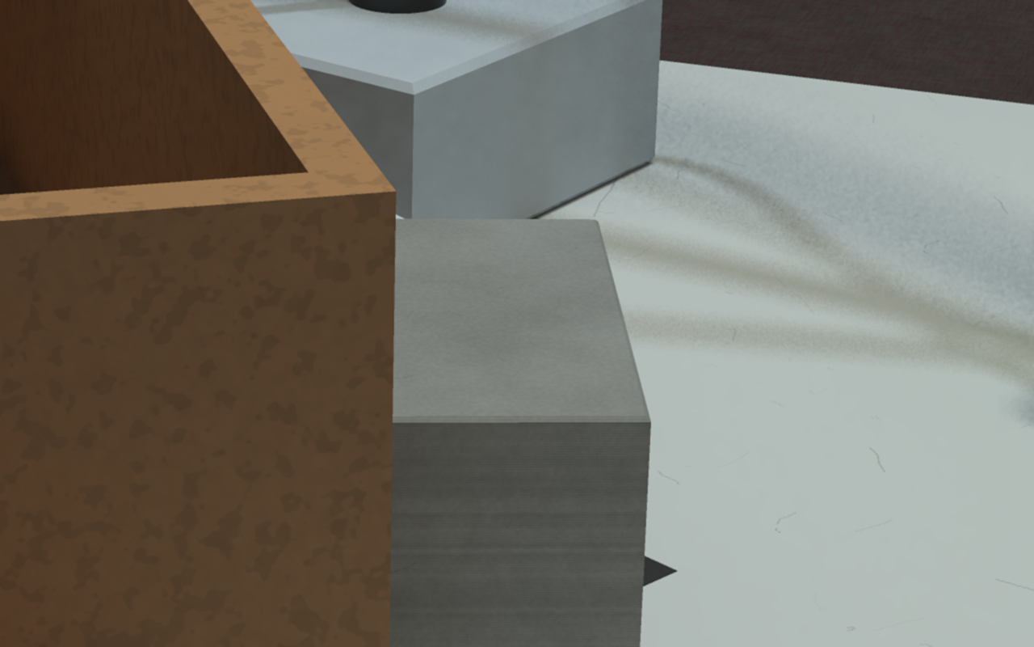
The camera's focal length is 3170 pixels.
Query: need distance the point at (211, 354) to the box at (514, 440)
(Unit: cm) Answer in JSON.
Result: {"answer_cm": 7.8}
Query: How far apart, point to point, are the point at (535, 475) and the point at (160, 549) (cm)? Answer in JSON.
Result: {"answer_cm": 8.0}
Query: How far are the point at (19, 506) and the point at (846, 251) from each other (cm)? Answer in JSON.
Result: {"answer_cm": 35.9}
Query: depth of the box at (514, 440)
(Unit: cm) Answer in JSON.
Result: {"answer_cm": 53.9}
